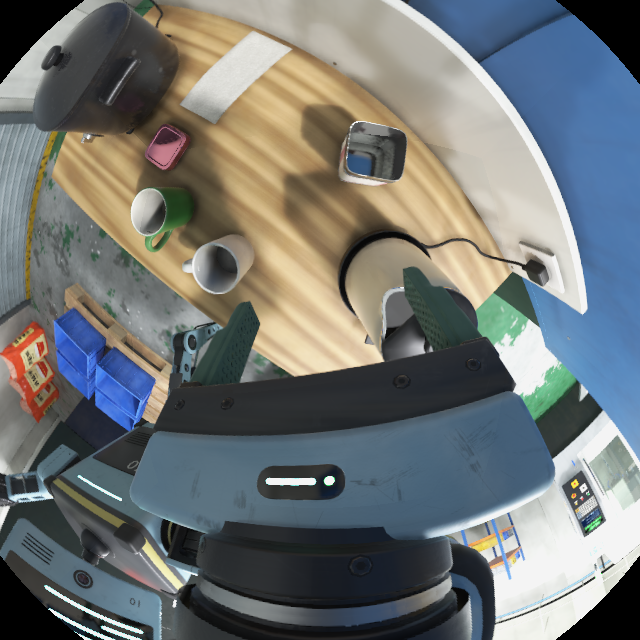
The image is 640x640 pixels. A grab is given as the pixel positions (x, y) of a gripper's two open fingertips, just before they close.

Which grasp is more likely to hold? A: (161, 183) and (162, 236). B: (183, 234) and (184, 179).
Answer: A

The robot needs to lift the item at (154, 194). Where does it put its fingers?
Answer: [[158, 184], [161, 236]]

